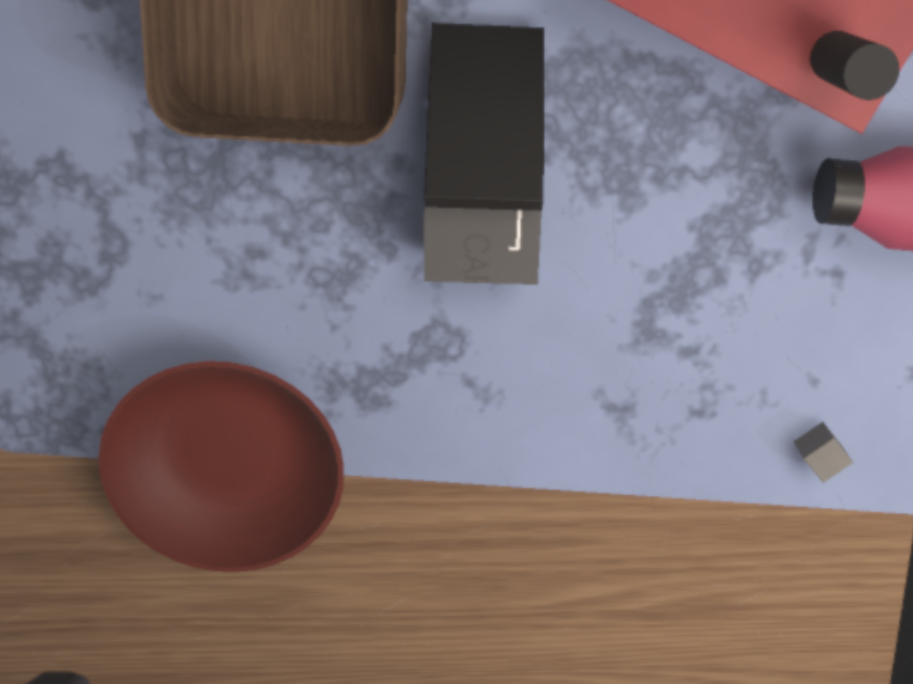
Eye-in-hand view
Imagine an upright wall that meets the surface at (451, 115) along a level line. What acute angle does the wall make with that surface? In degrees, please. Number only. 51
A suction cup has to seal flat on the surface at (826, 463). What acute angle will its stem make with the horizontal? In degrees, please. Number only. 90
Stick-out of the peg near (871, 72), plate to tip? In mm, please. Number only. 43
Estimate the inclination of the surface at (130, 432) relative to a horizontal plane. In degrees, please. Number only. 49
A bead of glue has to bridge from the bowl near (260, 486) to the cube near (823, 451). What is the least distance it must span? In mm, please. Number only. 229
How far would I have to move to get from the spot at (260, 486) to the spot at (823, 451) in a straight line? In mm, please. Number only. 286
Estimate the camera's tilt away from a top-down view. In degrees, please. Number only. 23
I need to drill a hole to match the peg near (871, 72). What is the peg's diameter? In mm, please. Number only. 21
